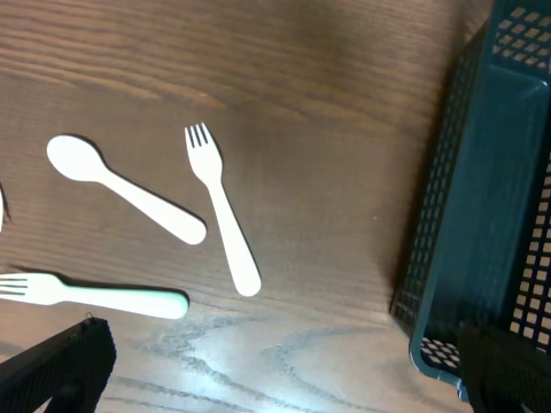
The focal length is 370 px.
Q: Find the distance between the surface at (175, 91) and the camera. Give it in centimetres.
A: Maybe 34.0 centimeters.
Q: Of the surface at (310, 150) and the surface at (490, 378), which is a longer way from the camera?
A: The surface at (310, 150) is more distant.
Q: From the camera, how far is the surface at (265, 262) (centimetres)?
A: The camera is 33.6 centimeters from the surface at (265, 262).
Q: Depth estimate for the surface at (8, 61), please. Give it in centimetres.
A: Looks like 33.3 centimeters.
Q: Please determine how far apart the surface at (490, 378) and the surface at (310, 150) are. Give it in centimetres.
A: Close to 27.8 centimeters.
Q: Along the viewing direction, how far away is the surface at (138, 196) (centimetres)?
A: The surface at (138, 196) sits about 33.2 centimeters away.
